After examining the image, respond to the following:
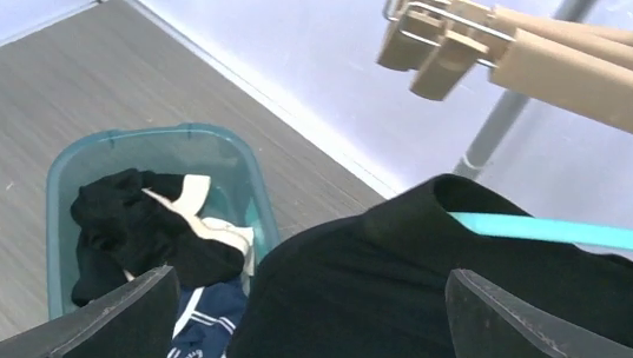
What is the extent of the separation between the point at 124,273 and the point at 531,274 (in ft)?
1.53

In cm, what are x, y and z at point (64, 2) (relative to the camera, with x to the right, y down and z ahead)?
(-45.5, -31.6, 94.2)

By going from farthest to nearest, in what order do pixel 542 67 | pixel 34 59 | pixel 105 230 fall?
pixel 34 59 → pixel 105 230 → pixel 542 67

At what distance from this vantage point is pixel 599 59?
24.5cm

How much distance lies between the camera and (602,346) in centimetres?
8.6

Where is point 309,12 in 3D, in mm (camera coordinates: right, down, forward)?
(-10, -229, 723)

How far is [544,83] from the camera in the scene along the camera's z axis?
9.82 inches

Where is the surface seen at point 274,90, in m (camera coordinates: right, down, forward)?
(-0.070, -0.145, 0.857)

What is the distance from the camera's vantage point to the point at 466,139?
665 mm

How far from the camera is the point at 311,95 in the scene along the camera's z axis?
81.0 cm

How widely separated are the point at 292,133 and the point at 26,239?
0.41 m

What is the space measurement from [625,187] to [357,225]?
474mm

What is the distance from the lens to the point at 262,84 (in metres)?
0.87

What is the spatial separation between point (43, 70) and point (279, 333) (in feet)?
2.35

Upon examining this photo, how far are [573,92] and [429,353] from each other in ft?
0.52

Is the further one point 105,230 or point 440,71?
point 105,230

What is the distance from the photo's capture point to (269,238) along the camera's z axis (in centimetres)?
61.6

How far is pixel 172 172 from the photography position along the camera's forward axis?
0.72 metres

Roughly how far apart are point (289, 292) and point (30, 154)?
0.60 metres

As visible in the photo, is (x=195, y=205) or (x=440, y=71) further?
(x=195, y=205)

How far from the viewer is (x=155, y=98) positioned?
81.9 centimetres

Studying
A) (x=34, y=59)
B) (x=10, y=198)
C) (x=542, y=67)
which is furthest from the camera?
(x=34, y=59)

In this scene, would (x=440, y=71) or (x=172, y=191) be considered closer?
(x=440, y=71)
